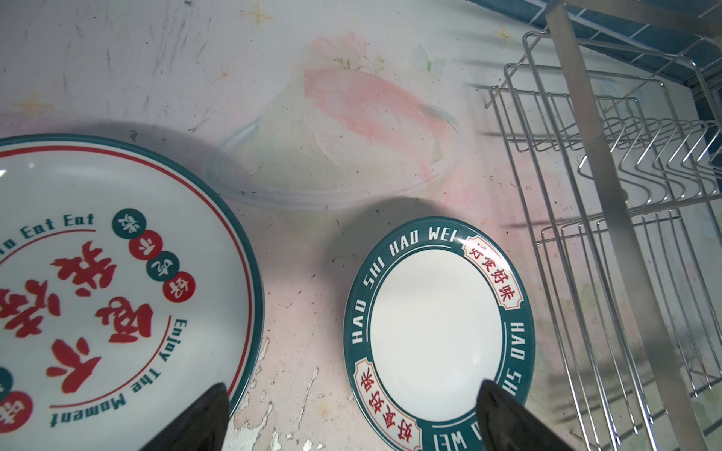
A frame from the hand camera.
The floral table cover at pixel [312, 97] and the surface at [496, 256] are 22.9 centimeters apart.
Checking the surface at [62, 328] against the surface at [50, 133], the farther from the camera turns out to be the surface at [50, 133].
In this image, the depth of the floral table cover at pixel [312, 97] is roughly 25.2 centimeters.
